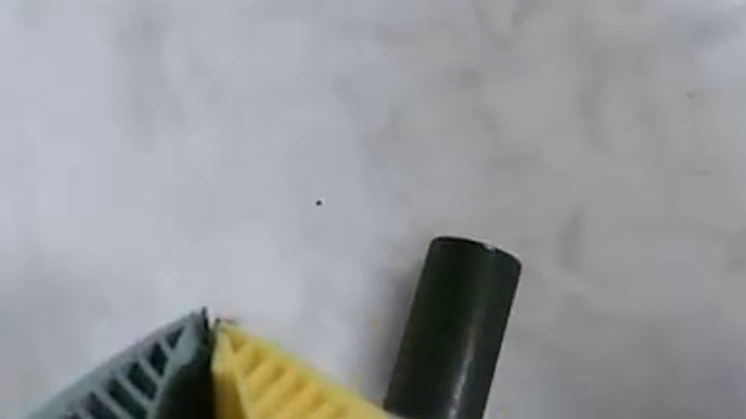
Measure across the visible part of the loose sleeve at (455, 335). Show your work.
True size: about 1.7 cm
Edge pixels: (407, 322), (501, 348)
Size in pixels = sqrt((501 - 407)^2 + (348 - 322)^2) = 98 px
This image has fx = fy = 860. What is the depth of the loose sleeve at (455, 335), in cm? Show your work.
Depth = focal length * true size / size in pixels = 860 * 1.7 / 98 = 14.9 cm
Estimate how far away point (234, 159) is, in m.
0.17
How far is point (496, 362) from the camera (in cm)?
15.7
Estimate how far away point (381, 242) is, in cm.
17.1
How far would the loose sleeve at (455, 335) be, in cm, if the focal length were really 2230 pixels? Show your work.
Depth = focal length * true size / size in pixels = 2230 * 1.7 / 98 = 38.7 cm
